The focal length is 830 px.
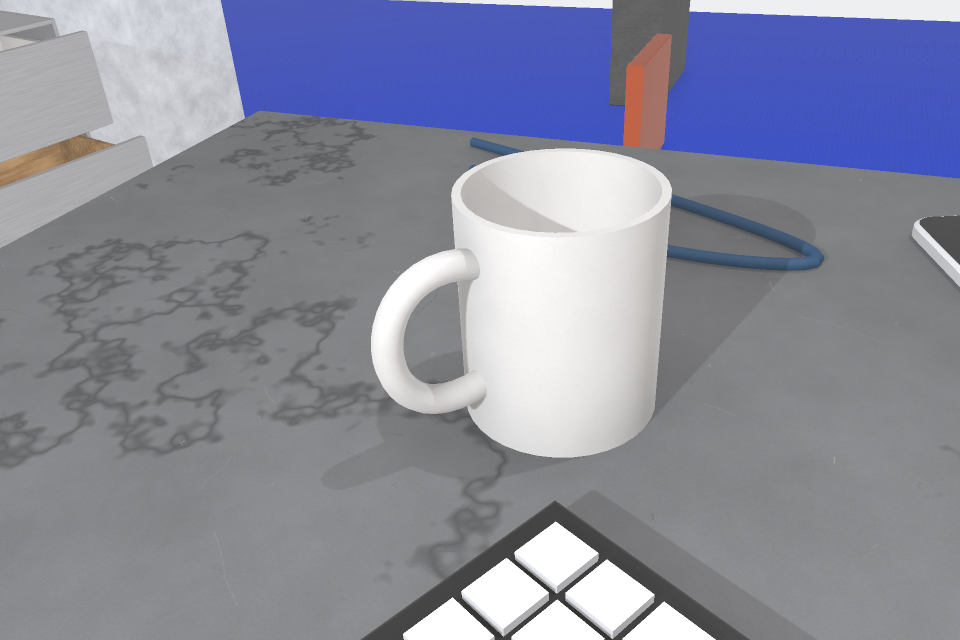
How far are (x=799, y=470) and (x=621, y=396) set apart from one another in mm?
62

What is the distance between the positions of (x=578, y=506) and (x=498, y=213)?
0.107 metres

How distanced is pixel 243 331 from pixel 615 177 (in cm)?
17.4

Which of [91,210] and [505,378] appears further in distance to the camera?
[91,210]

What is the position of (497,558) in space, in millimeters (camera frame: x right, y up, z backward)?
(5, -66, -228)

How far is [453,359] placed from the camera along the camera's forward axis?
33.4cm

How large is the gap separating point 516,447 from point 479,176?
94mm

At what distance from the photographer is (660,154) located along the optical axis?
0.509 meters

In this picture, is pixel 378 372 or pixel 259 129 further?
pixel 259 129

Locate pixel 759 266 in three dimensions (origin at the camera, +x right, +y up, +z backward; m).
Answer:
(0.128, 0.025, -0.380)

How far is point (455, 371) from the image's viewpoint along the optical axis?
0.327 meters

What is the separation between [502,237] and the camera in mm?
244

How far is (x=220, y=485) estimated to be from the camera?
0.279 meters

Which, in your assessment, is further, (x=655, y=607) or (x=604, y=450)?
(x=604, y=450)

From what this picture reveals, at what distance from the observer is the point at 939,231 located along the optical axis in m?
0.389

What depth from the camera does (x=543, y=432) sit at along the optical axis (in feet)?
0.910

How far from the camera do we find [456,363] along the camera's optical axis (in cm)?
33.2

